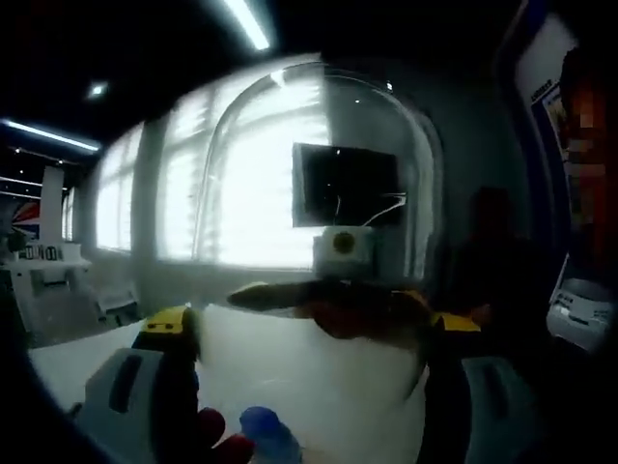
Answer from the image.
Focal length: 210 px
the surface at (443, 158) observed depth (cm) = 113.9
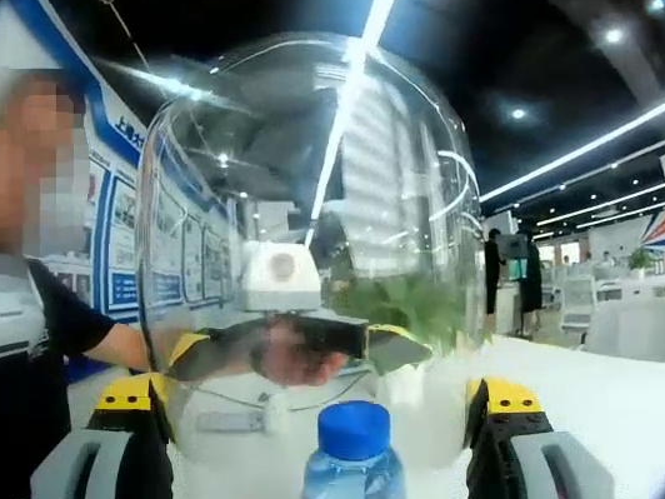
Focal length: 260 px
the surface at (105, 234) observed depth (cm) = 147.0
